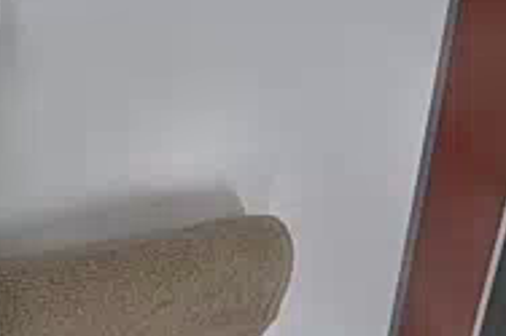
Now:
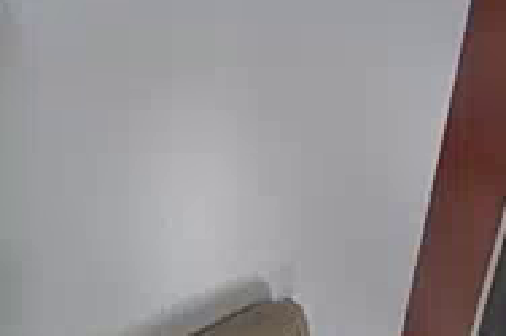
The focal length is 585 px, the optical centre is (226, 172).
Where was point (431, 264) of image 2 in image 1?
[430, 272]
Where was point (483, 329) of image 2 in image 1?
[483, 335]
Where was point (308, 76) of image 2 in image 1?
[278, 100]
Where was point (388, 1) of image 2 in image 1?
[360, 23]
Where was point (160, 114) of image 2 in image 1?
[125, 142]
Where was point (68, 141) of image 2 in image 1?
[31, 172]
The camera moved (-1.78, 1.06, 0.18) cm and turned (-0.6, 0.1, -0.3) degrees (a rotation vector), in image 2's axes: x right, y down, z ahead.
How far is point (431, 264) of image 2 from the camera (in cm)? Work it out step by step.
Same point in image 1: (430, 272)
Lens distortion: small
With the camera's turn undone = (430, 272) rotated by (0.6, -0.1, 0.3) degrees = (428, 267)
Parallax in x = 428 - 431 = -3 px, too small to triangulate
Depth by eye: about 258.4 cm
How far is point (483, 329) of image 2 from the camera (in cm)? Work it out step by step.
Same point in image 1: (483, 335)
Lens distortion: small
With the camera's turn undone = (483, 335) rotated by (0.6, -0.1, 0.3) degrees = (480, 330)
Parallax in x = 480 - 483 = -3 px, too small to triangulate
Depth by eye: about 334.0 cm
